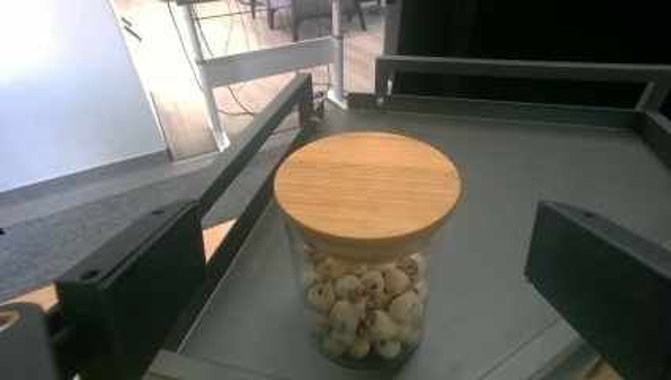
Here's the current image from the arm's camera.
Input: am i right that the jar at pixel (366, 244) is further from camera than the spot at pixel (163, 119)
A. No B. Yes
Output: A.
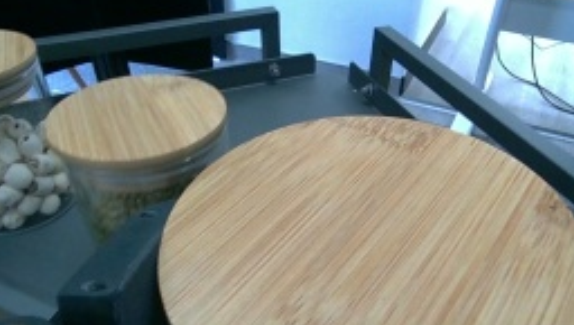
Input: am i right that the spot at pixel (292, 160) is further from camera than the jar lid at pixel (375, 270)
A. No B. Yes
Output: B.
